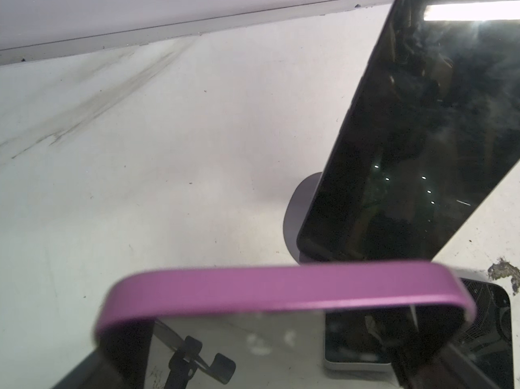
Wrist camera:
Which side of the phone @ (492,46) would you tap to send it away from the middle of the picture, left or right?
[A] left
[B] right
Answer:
[A] left
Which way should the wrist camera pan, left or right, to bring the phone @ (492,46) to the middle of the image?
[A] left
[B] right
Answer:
[B] right
